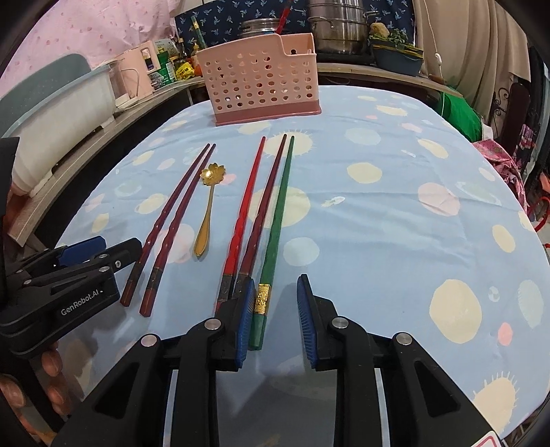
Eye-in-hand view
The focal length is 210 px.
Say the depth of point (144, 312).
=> 12.5 cm.
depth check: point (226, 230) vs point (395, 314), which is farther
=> Point (226, 230).
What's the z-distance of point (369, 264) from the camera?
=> 13.1 cm.
